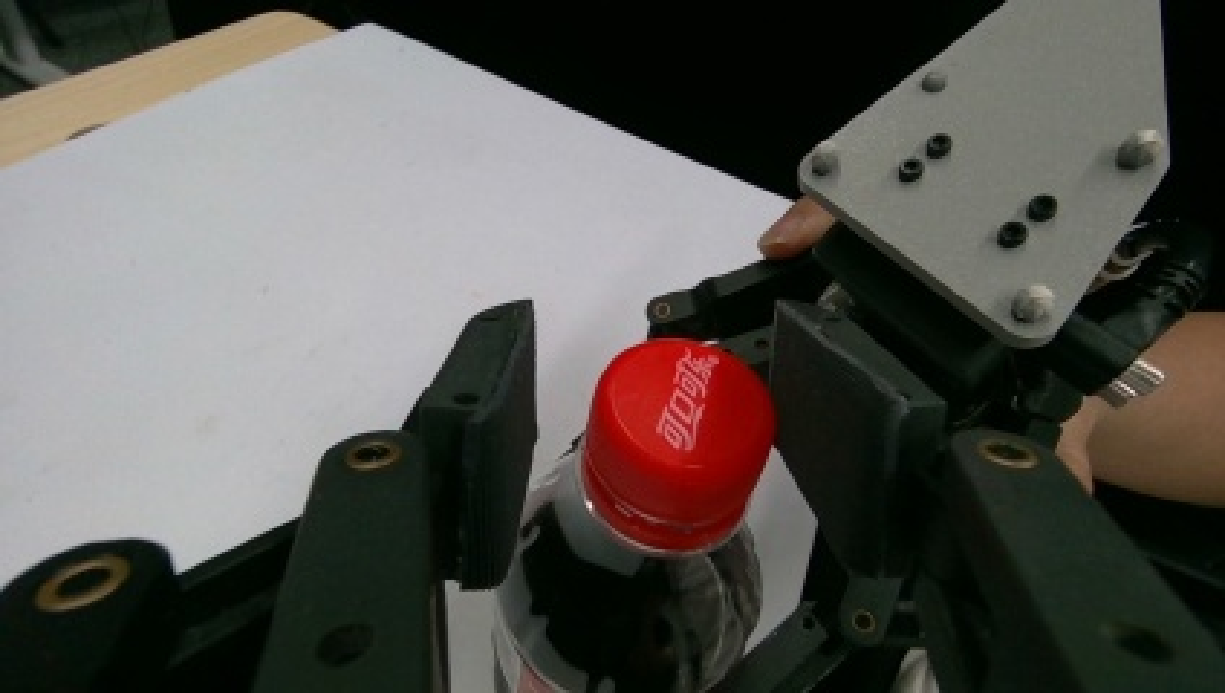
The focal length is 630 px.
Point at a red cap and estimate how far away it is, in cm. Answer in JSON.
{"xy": [677, 440], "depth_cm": 10.7}
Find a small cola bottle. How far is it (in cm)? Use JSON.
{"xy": [628, 593], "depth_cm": 12.2}
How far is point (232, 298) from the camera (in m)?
0.326
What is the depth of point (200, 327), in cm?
31.1
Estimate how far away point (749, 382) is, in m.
0.111
